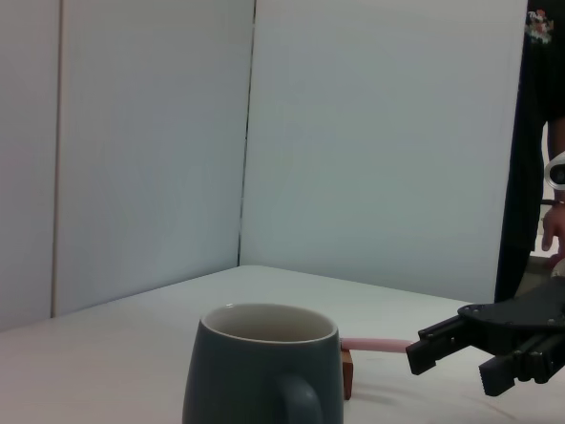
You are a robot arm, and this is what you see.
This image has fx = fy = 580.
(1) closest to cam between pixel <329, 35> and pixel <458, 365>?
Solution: Pixel <458, 365>
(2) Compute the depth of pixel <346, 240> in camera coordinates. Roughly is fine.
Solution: About 873 millimeters
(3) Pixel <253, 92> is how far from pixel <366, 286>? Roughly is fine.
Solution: About 349 millimeters
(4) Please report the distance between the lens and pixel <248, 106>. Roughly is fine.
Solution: About 912 millimeters
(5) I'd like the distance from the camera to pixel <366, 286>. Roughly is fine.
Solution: About 843 millimeters
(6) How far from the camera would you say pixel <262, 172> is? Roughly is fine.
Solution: About 922 millimeters
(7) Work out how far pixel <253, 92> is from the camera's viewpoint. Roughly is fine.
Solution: About 916 millimeters
